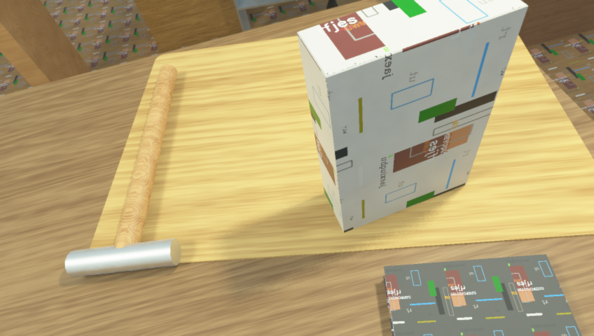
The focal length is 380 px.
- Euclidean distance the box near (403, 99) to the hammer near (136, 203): 305 millimeters
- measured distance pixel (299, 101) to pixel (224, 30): 1747 millimeters
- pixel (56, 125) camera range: 563 millimeters
